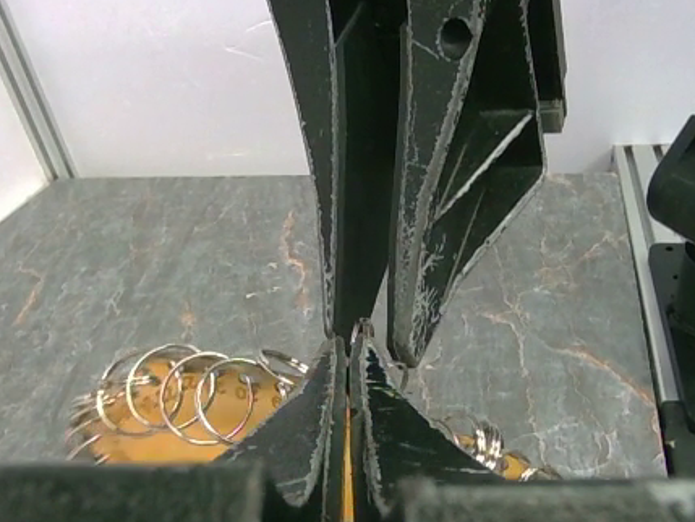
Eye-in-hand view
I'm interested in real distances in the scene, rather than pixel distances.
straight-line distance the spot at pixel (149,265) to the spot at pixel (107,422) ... 8.2 inches
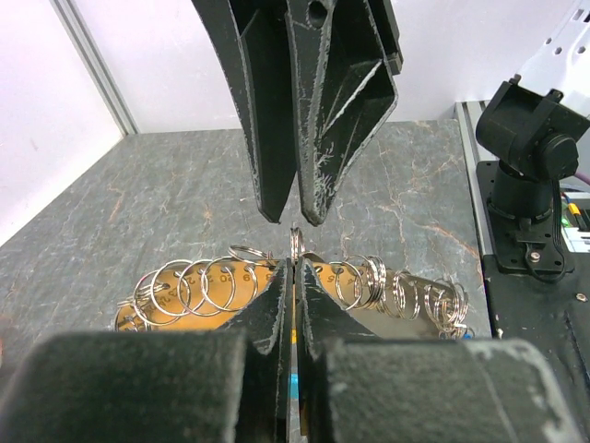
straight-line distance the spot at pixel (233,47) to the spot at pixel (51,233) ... 22.2 inches
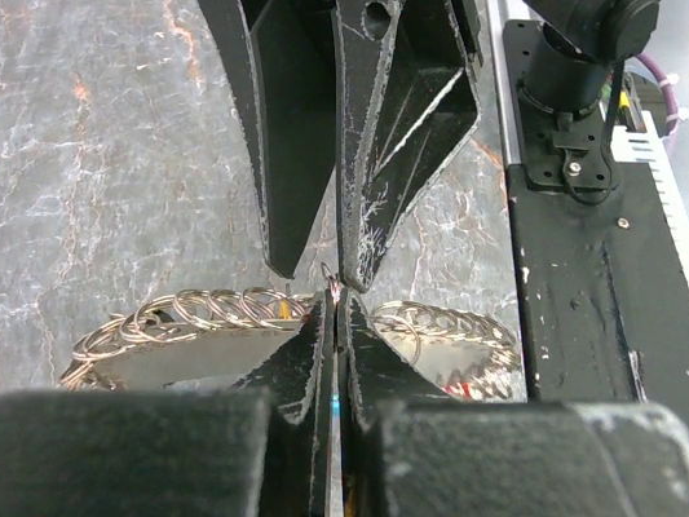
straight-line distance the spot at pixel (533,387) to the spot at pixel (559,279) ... 3.1 inches
